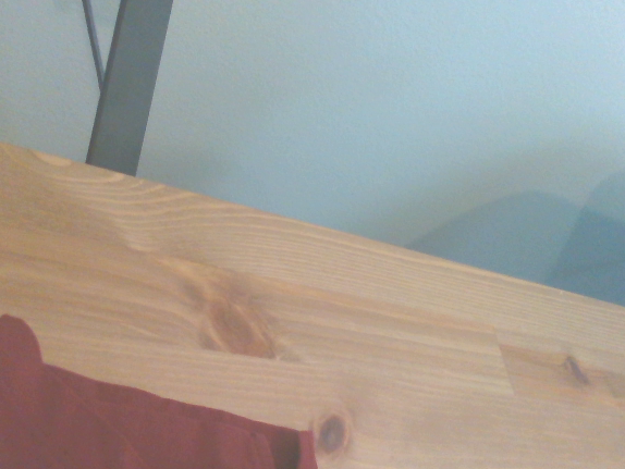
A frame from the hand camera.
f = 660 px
depth reading for point 260,262 (meters): 0.326
camera proximity point 325,371 vs point 539,32: point 325,371
measured distance point 73,139 to point 325,371 (meters): 0.506
